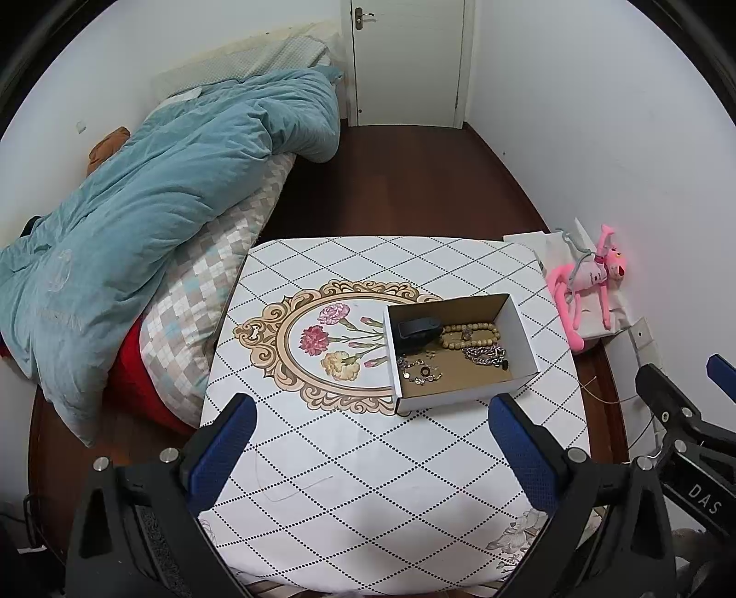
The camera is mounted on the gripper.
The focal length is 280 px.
**Question:** camera to the surface at x=357, y=100 distance pls
Answer in cm.
**Answer:** 172.3 centimetres.

**Question:** Find the table. Give the pixel, then the depth in cm.
**Answer:** x=368, y=482, 29.6 centimetres

